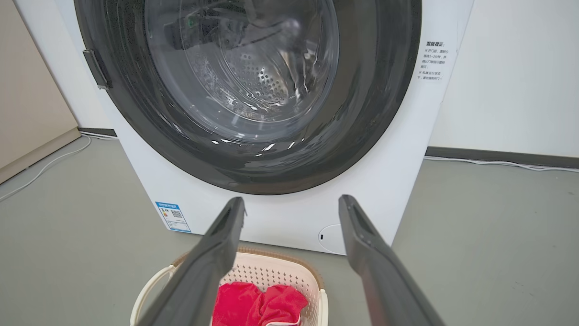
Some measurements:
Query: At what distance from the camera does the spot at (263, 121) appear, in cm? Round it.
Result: Looks like 46 cm.
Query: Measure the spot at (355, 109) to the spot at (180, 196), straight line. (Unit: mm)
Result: Around 473 mm.
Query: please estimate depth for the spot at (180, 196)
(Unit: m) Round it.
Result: Estimated at 0.60 m.
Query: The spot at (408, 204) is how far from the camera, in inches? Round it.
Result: Looks like 31 in.
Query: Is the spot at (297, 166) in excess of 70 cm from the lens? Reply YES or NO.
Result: NO
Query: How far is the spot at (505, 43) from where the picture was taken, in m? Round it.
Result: 0.80 m from the camera.
